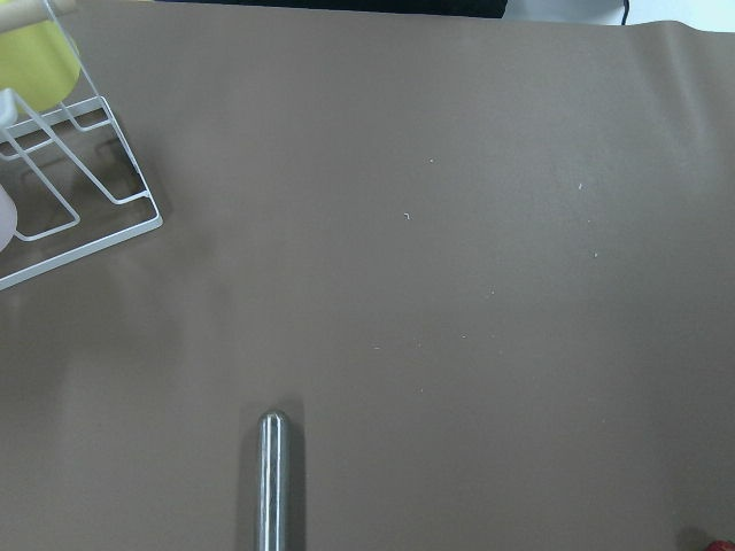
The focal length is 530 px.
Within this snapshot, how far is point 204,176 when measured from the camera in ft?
1.531

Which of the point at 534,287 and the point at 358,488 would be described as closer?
the point at 358,488

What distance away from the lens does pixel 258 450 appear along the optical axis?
396mm

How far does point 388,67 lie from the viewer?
53.4cm

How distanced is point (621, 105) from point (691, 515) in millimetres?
395

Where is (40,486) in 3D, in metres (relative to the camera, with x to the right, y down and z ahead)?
(-0.228, 0.145, 0.370)

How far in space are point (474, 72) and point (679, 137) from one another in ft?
0.734

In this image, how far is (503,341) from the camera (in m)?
0.453

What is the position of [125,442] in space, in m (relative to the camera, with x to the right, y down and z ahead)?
(-0.176, 0.119, 0.387)

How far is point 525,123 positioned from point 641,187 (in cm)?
13.0

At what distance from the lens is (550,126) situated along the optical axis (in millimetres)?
536

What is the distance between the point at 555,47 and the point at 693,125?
167 millimetres

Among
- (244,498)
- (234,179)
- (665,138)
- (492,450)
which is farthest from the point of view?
(665,138)

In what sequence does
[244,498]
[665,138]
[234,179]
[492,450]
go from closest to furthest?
[244,498] → [492,450] → [234,179] → [665,138]

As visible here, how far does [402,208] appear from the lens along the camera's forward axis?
483 mm

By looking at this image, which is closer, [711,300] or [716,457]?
[716,457]

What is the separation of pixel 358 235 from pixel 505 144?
7.05 inches

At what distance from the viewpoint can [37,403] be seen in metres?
0.387

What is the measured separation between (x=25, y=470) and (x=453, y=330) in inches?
13.13

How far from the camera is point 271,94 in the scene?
504 mm

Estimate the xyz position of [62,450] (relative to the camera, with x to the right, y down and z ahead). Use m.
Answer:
(-0.218, 0.123, 0.379)

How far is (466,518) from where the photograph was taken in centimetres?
40.1

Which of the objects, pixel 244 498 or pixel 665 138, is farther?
pixel 665 138
